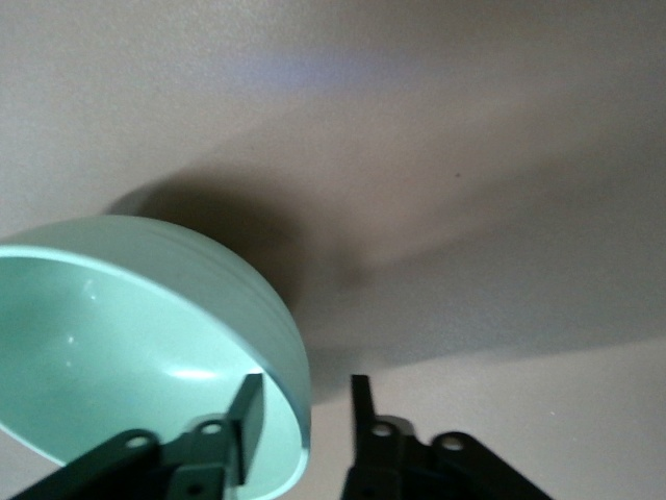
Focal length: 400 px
(1) From the gripper's perspective, how far above or below its aim is the green bowl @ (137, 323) (cm)?
Solution: 2.4 cm up.
(2) How far ahead of the fingertips, along the gripper's axis, is the green bowl (cm)?
Solution: 2.5 cm more.
(3) Where does the green bowl sit laterally compared with the fingertips (cm)?
Solution: 8.0 cm to the left to line up with the green bowl.
